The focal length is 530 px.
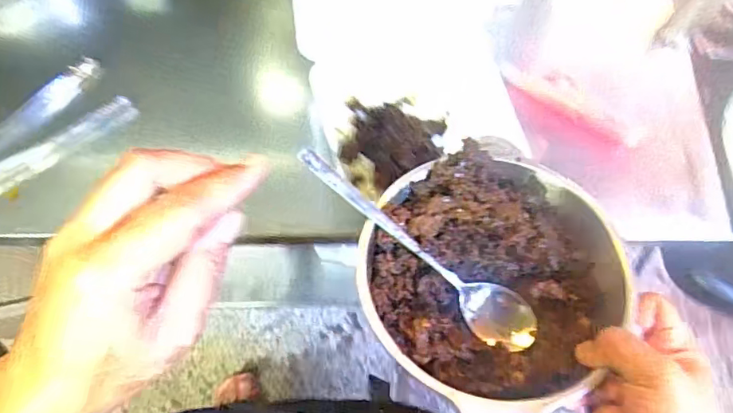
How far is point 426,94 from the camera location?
518mm

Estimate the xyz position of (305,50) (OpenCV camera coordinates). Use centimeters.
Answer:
(-6.0, -15.3, 52.0)

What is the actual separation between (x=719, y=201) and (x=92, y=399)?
21.74 inches

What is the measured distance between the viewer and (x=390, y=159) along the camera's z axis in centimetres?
52.1

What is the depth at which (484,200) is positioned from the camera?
0.369 meters

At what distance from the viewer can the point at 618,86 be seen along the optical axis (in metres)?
0.663

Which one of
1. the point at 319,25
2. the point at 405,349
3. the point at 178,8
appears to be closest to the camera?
the point at 405,349

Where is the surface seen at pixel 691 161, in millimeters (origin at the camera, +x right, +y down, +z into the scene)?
(326, -45, 532)

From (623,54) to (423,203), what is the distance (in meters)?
0.432

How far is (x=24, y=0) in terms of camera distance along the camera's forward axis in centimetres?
67.3

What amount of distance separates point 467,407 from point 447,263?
0.105m

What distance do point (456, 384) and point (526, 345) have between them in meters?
0.056

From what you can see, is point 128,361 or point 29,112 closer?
point 128,361

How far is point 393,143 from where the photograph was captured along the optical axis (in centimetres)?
52.1

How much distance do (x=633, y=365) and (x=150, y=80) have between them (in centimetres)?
65.4

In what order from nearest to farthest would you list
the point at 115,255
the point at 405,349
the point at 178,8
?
the point at 115,255
the point at 405,349
the point at 178,8

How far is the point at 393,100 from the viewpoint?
0.523 metres

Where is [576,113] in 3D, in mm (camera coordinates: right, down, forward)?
(215, -95, 543)

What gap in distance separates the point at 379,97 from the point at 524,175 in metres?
0.191

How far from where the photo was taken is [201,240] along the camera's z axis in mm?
245

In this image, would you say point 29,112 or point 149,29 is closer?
point 29,112

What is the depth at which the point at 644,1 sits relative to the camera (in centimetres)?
61.8

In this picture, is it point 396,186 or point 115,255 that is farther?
point 396,186
